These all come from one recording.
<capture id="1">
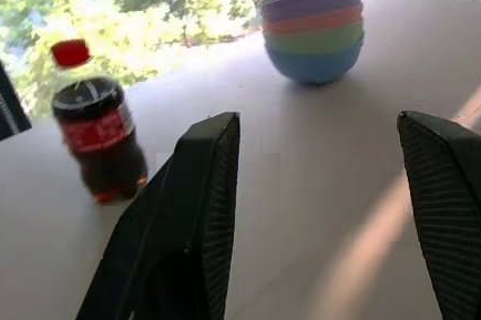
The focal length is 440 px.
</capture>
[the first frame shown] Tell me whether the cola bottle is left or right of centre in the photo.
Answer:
Left.
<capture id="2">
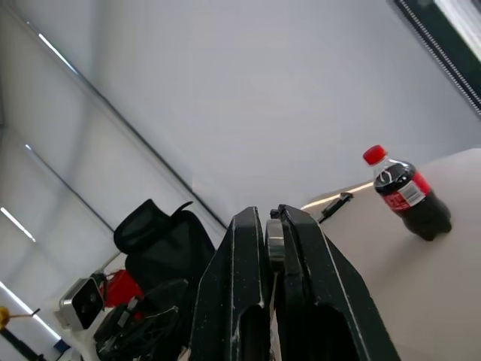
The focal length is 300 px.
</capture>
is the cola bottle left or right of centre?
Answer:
Right.
